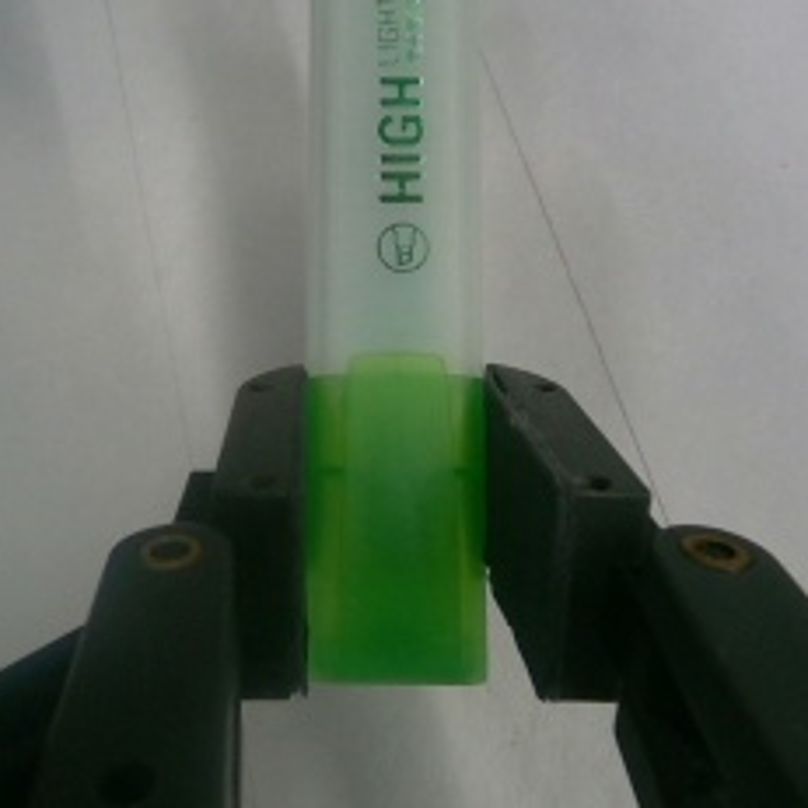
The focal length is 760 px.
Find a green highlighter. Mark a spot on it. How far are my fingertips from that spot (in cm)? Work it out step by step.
Where the fingertips would meet: at (387, 431), depth ≈ 11.2 cm
Green highlighter: at (393, 260), depth ≈ 8.9 cm
Forward = object depth - fingertip depth = 8.9 - 11.2 = -2.3 cm
Right of the fingertips ≈ -0.1 cm
Down from the fingertips ≈ -2.1 cm
Straight-line distance = sqrt(forward^2 + right^2 + down^2) = sqrt((-2.3)^2 + (-0.1)^2 + (-2.1)^2) = 3.1 cm
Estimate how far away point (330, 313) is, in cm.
8.9
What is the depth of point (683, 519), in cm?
15.5
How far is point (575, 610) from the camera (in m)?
0.074
